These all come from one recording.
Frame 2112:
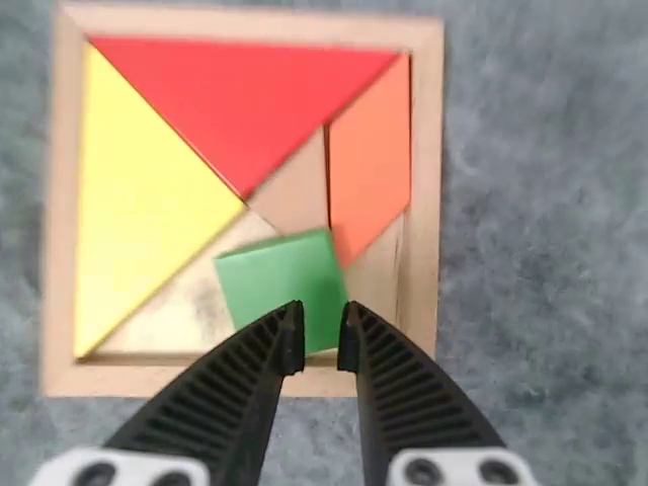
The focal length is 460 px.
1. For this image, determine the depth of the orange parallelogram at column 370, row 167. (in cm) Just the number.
15.3
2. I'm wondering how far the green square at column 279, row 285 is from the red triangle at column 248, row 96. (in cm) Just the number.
6.3
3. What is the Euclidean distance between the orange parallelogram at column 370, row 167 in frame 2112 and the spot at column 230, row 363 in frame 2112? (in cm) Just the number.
8.2
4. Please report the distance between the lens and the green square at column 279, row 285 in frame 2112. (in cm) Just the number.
14.5
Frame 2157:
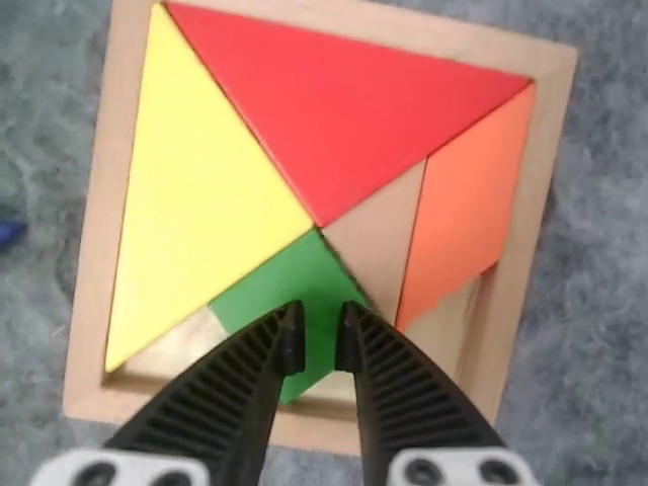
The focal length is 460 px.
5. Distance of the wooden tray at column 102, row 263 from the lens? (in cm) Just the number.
12.5
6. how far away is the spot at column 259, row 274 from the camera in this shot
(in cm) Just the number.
12.9
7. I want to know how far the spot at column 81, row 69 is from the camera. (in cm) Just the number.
13.3
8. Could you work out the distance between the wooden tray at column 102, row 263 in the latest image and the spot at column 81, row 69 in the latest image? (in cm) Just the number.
5.7
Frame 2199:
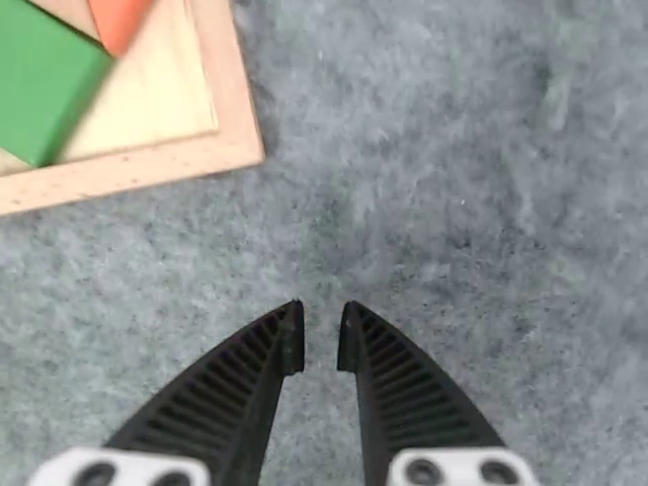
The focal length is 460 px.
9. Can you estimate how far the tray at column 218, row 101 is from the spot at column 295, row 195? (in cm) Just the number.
3.4
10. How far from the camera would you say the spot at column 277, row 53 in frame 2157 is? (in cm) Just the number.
12.4
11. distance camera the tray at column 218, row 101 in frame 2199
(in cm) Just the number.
12.7
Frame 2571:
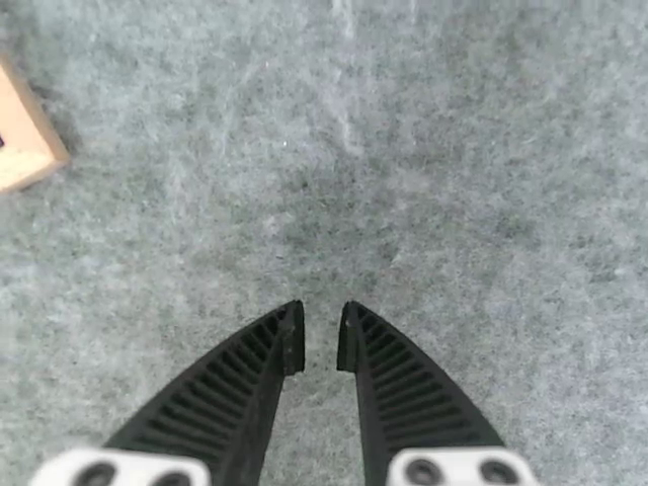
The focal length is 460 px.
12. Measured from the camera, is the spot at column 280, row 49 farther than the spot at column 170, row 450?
yes
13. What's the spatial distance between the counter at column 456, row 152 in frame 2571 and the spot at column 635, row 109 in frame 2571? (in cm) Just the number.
5.6
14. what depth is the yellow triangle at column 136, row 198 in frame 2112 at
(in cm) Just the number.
15.1
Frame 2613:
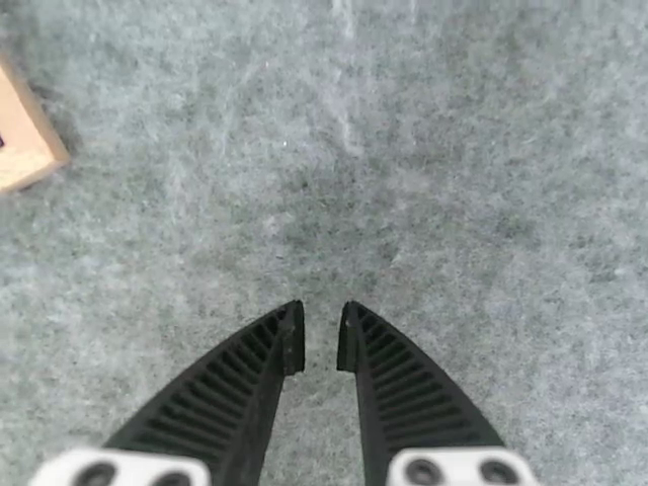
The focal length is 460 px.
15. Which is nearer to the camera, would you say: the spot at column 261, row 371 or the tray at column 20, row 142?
spot at column 261, row 371
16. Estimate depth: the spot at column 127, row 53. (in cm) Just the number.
13.0
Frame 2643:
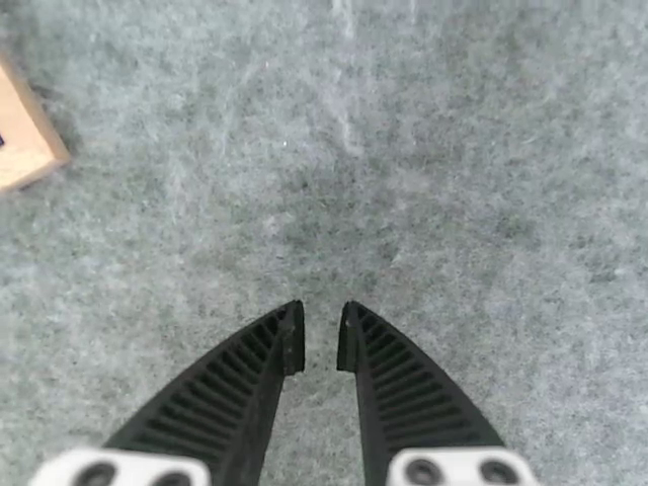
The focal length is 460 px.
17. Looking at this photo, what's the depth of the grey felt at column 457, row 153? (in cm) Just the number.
13.8
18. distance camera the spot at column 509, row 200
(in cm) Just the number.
14.1
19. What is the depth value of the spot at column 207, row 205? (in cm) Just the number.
13.6
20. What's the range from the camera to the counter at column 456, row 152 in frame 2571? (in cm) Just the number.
13.8
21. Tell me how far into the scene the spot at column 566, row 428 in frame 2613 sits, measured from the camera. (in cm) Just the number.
15.0
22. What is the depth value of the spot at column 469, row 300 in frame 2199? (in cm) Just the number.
14.5
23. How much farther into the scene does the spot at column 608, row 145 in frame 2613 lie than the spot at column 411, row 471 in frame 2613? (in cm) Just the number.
6.8
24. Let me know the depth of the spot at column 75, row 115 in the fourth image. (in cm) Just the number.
13.2
